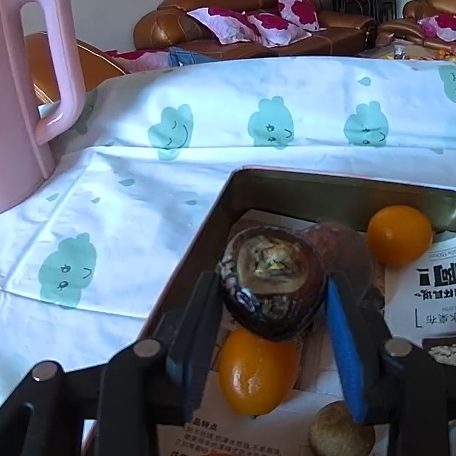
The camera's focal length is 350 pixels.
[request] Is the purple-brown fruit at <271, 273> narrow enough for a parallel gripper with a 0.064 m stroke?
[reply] yes
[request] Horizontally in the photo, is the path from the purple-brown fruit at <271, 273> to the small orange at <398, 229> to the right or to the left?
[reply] right
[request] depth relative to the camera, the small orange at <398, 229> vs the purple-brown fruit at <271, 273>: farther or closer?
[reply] farther
